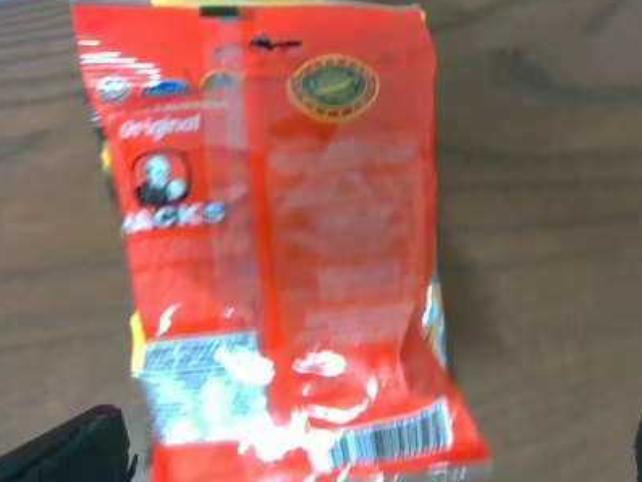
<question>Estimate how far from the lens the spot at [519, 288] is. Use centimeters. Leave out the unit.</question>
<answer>21.6</answer>
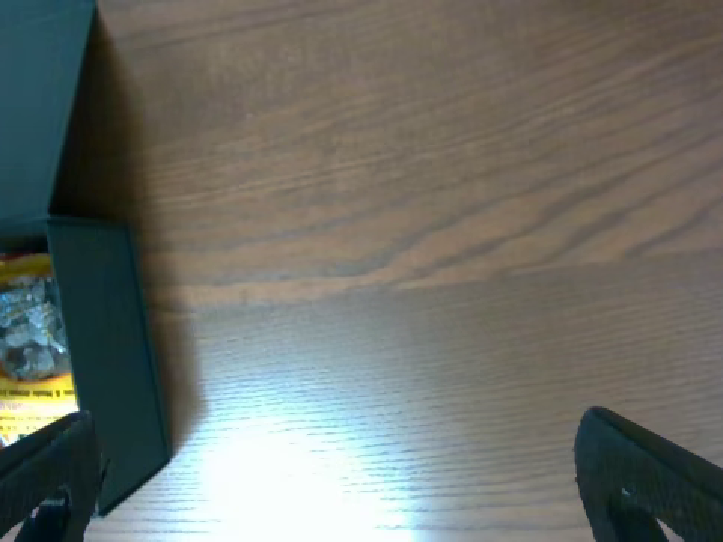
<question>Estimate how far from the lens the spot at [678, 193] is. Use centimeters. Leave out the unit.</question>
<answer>30.0</answer>
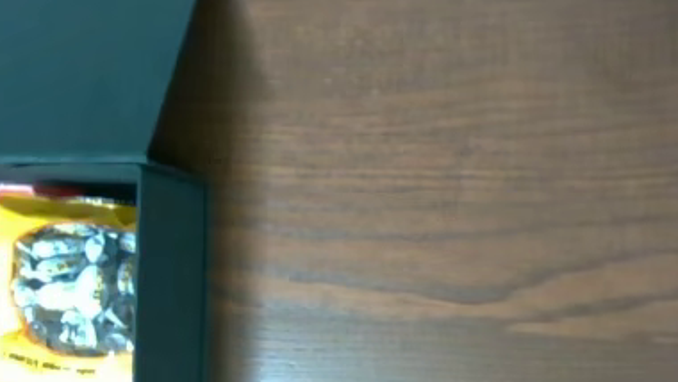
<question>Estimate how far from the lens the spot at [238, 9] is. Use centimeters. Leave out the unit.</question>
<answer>36.8</answer>
